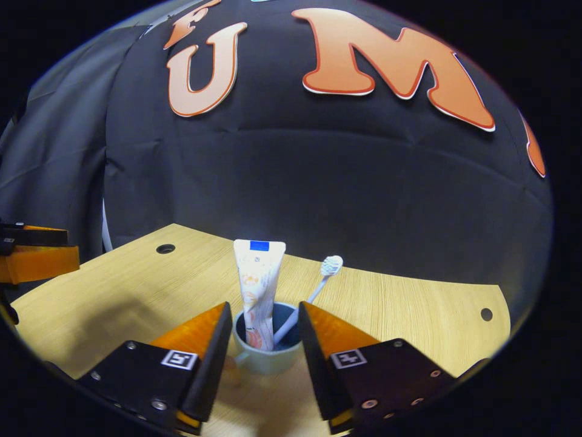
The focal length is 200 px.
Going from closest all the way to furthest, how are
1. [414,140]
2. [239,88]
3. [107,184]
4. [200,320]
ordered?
[200,320] < [414,140] < [239,88] < [107,184]

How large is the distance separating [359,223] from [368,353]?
329 millimetres

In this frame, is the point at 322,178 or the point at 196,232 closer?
the point at 322,178

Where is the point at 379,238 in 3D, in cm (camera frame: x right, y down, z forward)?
(18.5, 4.5, 37.2)

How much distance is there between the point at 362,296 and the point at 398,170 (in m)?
0.28

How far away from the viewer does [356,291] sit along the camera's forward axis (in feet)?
1.21

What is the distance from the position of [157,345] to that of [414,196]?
405 mm

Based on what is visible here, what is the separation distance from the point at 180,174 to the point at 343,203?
0.43 metres

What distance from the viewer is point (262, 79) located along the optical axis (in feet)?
0.92

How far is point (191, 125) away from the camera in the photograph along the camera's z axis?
37.8 centimetres

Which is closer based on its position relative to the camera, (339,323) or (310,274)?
(339,323)

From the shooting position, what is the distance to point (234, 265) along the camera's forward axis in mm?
437

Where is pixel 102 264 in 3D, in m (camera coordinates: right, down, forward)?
(-0.509, 0.144, 0.328)

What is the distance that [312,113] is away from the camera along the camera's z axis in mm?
297

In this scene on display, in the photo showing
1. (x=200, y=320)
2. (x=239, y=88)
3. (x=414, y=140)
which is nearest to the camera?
(x=200, y=320)

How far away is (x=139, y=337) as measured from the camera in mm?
181

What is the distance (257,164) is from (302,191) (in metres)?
0.11

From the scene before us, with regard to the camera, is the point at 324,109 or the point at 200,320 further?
the point at 324,109

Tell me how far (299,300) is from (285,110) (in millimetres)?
401

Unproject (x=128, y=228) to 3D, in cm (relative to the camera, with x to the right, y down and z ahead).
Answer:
(-57.0, 3.7, 51.0)

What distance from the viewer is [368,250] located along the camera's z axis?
0.40 meters

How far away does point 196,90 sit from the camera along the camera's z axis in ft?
1.03

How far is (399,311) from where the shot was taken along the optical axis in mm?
299
